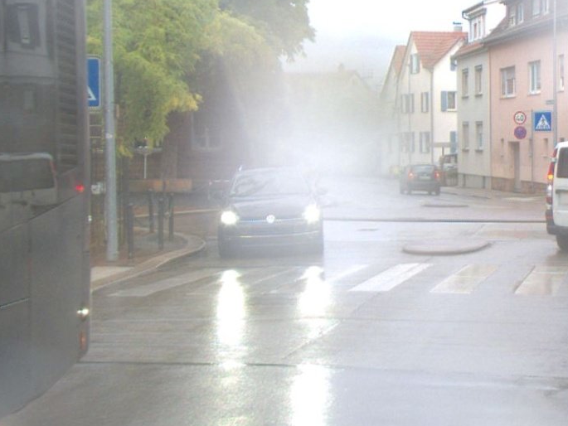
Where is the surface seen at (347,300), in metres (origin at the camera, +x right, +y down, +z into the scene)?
(0.72, 0.94, 15.12)

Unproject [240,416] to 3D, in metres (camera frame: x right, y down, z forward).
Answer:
(-0.27, 1.21, 8.53)

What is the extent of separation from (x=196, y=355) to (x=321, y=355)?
1055 mm

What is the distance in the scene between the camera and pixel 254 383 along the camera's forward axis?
9.67 metres

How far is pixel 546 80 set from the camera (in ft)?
184

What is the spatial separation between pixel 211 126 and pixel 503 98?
71.2ft

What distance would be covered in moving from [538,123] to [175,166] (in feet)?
49.6

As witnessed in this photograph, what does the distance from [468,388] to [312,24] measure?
38235 mm

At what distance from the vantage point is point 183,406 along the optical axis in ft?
28.9

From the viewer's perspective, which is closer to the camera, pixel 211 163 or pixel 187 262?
pixel 187 262

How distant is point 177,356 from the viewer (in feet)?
37.0

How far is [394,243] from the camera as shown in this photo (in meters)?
24.3

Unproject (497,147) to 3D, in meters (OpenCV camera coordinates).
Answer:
(10.49, -3.12, 65.65)

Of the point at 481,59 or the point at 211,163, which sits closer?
the point at 211,163

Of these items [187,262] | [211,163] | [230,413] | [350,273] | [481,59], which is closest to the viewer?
[230,413]

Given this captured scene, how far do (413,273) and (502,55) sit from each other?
47.6 metres

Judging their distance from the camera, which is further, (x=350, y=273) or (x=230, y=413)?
(x=350, y=273)

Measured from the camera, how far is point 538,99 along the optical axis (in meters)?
57.6

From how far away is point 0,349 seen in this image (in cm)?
686

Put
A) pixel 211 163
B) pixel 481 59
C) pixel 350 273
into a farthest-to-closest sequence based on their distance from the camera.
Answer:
1. pixel 481 59
2. pixel 211 163
3. pixel 350 273

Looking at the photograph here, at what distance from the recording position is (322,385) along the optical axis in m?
9.59

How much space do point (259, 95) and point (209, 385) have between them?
38788 millimetres

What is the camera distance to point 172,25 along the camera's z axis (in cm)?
2443
